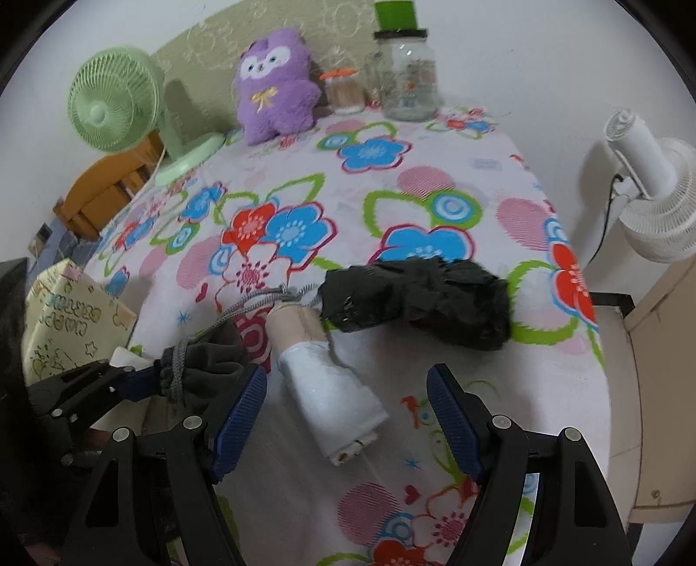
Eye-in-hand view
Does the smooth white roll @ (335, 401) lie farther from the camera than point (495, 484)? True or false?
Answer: True.
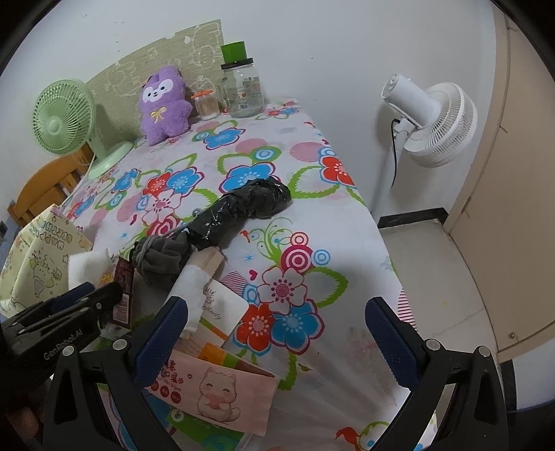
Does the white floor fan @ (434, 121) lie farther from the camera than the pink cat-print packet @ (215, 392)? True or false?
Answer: True.
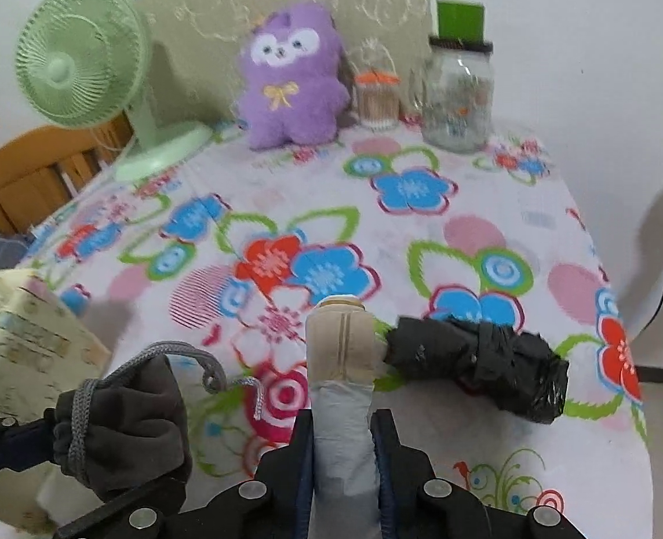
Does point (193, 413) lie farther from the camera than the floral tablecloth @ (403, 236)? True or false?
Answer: False.
